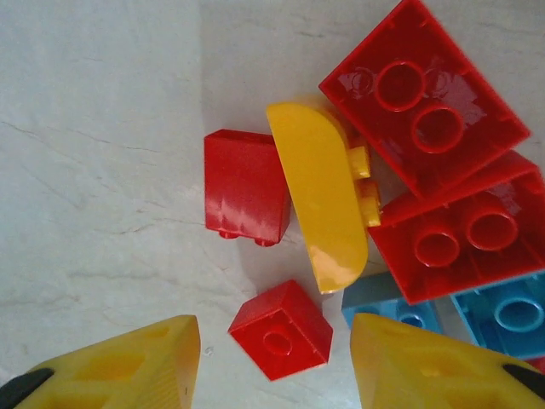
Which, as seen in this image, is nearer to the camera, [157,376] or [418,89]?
[157,376]

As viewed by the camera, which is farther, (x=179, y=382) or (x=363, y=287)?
(x=363, y=287)

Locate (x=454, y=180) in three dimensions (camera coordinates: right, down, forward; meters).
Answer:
(0.053, -0.007, 0.094)

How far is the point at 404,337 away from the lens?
7.4 cm

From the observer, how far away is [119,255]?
17.9 centimetres

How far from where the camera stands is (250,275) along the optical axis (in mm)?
159

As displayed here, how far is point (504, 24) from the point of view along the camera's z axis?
0.096m

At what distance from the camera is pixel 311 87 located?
118mm

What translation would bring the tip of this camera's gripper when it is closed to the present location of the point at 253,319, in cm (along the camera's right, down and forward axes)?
(-0.8, 1.2, 4.4)

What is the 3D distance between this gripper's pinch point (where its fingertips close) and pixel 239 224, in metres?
0.048

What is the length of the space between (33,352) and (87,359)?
238 mm

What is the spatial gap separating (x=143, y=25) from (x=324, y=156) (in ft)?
0.294

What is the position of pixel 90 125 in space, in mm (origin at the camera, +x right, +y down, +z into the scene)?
(-81, -37, 152)

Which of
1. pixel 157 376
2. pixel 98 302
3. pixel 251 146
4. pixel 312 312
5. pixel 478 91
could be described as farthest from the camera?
pixel 98 302

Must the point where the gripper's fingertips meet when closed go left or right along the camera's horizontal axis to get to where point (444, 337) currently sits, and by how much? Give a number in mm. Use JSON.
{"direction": "right", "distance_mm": 37}

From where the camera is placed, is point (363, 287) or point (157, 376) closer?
point (157, 376)

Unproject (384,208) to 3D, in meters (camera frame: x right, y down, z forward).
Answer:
(0.040, 0.001, 0.115)

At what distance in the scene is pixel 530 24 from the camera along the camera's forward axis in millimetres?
94

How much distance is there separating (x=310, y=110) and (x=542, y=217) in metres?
0.071

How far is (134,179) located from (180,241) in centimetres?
3.7

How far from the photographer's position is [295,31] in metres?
0.113

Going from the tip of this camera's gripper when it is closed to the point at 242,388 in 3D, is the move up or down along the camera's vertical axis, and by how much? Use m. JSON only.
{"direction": "down", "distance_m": 0.071}

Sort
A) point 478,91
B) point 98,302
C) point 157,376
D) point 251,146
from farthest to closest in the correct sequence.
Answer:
point 98,302, point 251,146, point 478,91, point 157,376

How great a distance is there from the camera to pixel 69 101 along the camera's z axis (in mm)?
150

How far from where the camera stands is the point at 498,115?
8.6cm

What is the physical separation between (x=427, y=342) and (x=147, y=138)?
128 millimetres
